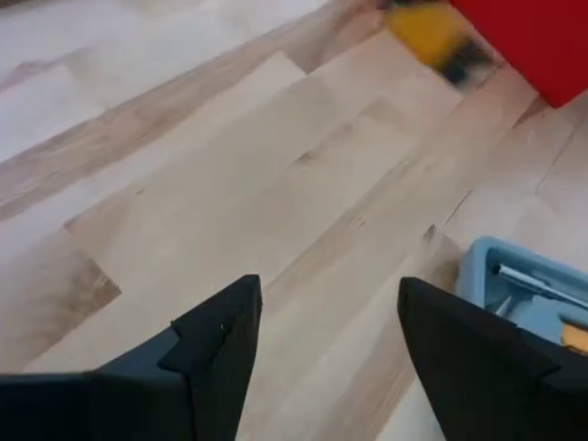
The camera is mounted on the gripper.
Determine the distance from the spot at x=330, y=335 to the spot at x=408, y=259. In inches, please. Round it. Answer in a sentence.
distance from the spot at x=330, y=335 to the spot at x=408, y=259 is roughly 3 in

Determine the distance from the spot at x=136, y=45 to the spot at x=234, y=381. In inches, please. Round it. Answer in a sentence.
distance from the spot at x=136, y=45 to the spot at x=234, y=381 is roughly 10 in

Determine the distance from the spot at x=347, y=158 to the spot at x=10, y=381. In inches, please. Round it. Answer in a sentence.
distance from the spot at x=347, y=158 to the spot at x=10, y=381 is roughly 10 in

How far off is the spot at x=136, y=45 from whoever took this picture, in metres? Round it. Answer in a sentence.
The z-distance from the camera to the spot at x=136, y=45 is 0.26 m.

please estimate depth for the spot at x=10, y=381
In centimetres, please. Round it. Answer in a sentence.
The spot at x=10, y=381 lies at roughly 3 cm from the camera.

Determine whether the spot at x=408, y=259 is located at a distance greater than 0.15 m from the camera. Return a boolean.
true

